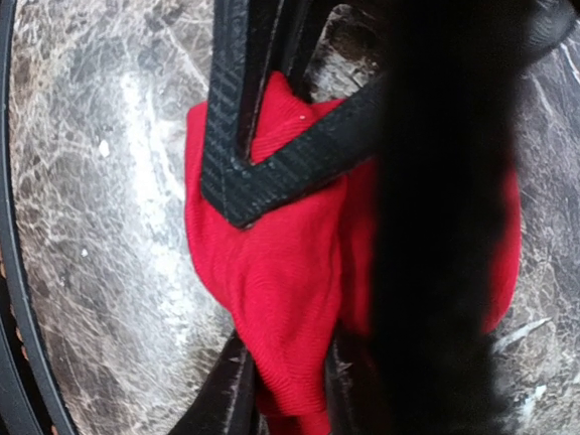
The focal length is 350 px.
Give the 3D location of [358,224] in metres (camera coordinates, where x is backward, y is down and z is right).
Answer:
(-0.093, 0.002, 0.019)

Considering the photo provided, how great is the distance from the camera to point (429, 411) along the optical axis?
99mm

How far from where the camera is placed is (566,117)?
0.11 m

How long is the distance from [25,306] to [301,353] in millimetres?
99

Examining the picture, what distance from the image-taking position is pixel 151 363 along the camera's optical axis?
0.10 meters

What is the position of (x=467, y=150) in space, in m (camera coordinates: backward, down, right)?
(-0.102, -0.022, 0.059)

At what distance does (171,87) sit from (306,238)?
0.07m

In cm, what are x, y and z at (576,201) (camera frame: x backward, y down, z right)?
(-10.6, -0.6, 11.6)

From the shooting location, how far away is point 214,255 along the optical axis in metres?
0.08

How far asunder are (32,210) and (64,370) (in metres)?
0.06

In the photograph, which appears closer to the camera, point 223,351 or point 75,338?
point 223,351

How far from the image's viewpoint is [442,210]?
9.9 centimetres

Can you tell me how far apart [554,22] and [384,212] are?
7.0 centimetres

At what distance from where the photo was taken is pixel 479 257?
98mm

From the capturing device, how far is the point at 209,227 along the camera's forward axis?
0.08m

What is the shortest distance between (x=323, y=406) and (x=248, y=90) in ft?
0.23

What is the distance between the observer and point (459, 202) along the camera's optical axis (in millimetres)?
99

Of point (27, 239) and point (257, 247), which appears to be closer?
point (257, 247)

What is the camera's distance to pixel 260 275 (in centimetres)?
6.7

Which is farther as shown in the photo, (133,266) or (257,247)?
(133,266)

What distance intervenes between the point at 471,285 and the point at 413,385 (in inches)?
1.47
